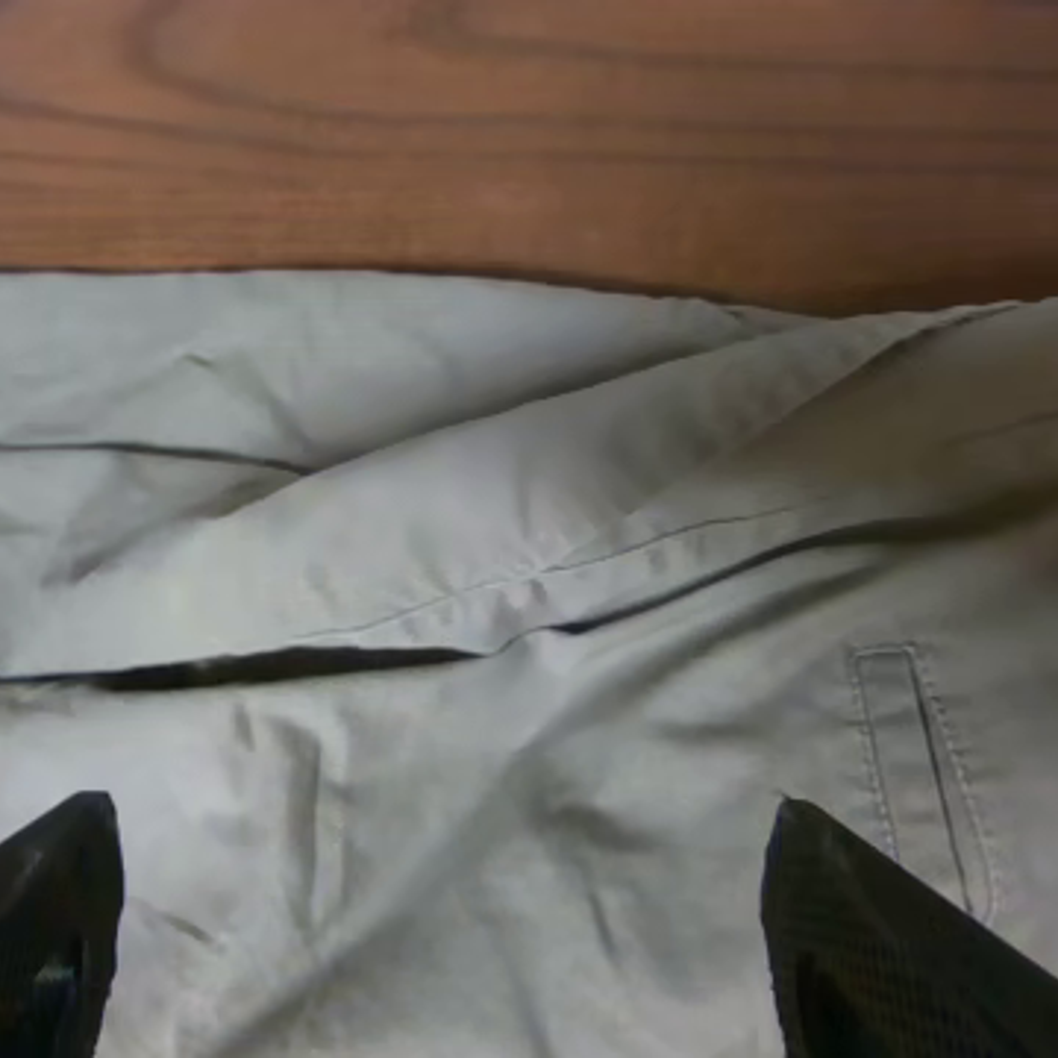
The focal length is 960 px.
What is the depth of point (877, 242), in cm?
24.6
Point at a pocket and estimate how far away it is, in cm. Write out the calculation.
Location: (912, 753)
Edge pixels: (876, 793), (962, 776)
Apparent size = √((962 − 876)² + (793 − 776)²) = 88 px
Physical size ≈ 2.0 cm
Depth = focal length × physical size ÷ apparent size = 960 × 2.0 ÷ 88 = 21.8 cm
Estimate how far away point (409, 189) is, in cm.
28.6
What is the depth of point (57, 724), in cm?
28.9
